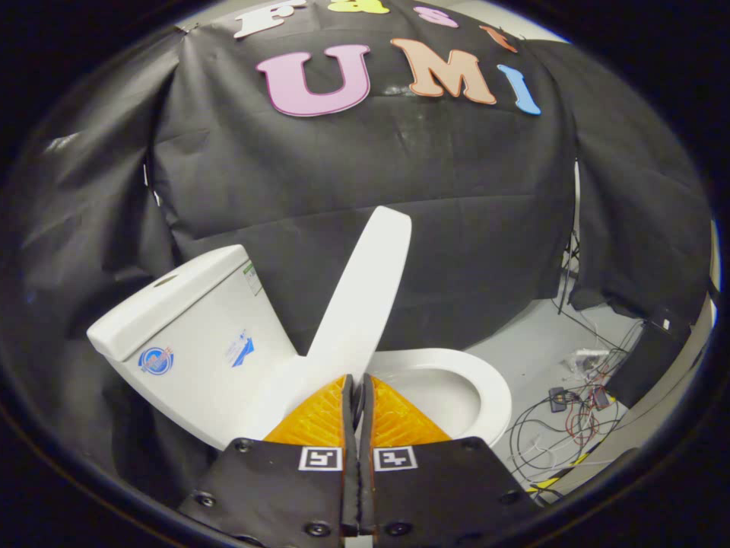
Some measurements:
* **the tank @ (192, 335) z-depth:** 27 centimetres
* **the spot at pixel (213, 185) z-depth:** 52 centimetres
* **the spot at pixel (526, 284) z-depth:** 85 centimetres
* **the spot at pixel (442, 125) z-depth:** 55 centimetres
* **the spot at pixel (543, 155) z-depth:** 62 centimetres
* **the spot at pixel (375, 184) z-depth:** 60 centimetres
